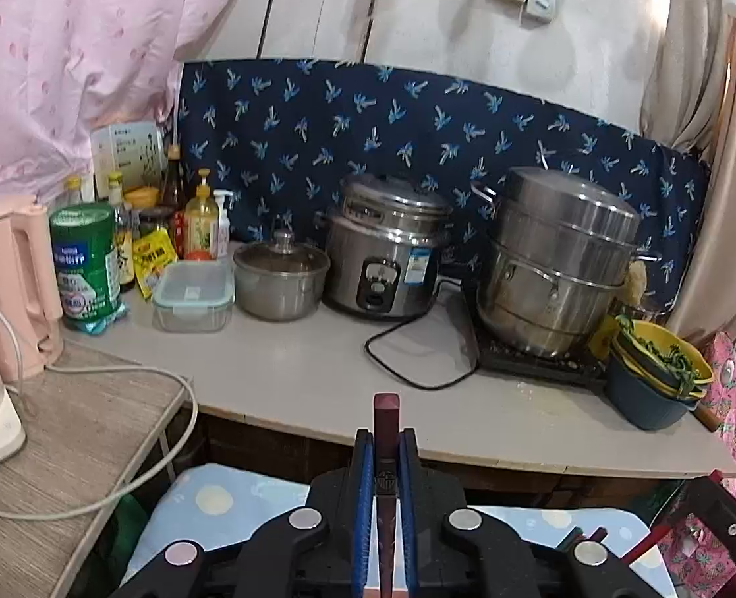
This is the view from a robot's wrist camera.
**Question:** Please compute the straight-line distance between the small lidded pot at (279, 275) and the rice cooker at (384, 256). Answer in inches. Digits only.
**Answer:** 7.6

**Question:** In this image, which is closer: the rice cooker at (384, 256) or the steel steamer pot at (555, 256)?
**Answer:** steel steamer pot

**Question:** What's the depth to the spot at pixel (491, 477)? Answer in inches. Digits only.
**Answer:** 22.9

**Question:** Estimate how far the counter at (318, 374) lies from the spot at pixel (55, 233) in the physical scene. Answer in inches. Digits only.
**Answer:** 19.6

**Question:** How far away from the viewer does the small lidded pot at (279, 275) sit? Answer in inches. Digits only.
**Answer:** 27.7

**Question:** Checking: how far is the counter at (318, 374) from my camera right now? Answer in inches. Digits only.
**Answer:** 24.6

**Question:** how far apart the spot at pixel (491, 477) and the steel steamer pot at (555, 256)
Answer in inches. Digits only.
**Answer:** 14.8

